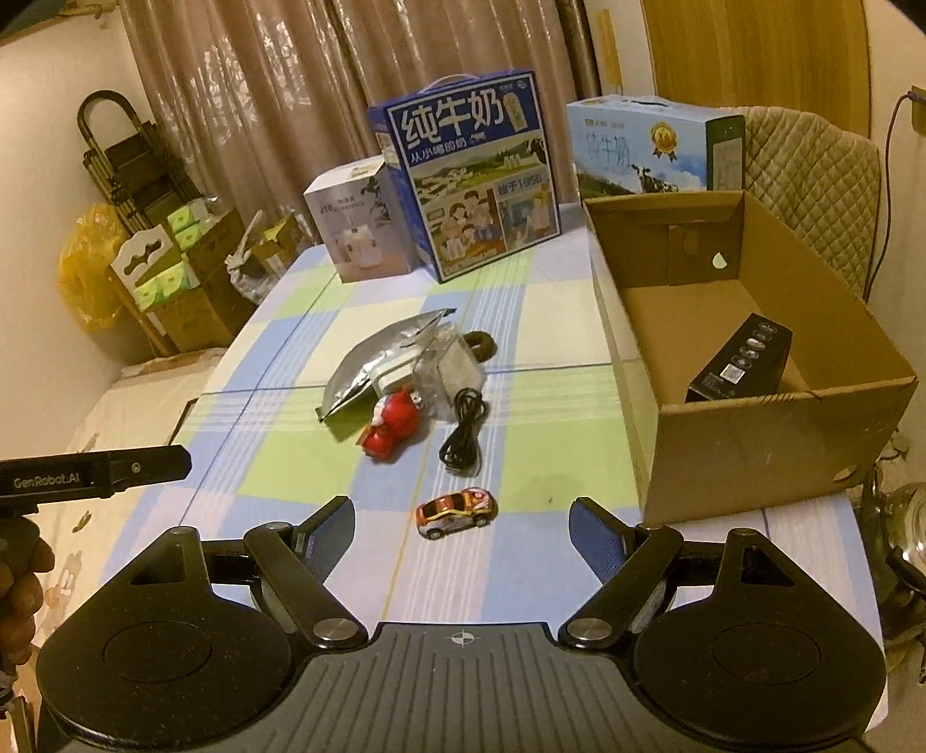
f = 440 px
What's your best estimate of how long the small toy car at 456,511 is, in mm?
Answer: 68
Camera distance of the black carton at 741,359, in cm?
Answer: 29
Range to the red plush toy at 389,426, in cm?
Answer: 41
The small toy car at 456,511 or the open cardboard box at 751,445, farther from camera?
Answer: small toy car
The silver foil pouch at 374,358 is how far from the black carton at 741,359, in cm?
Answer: 36
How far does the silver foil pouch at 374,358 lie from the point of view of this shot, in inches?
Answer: 18
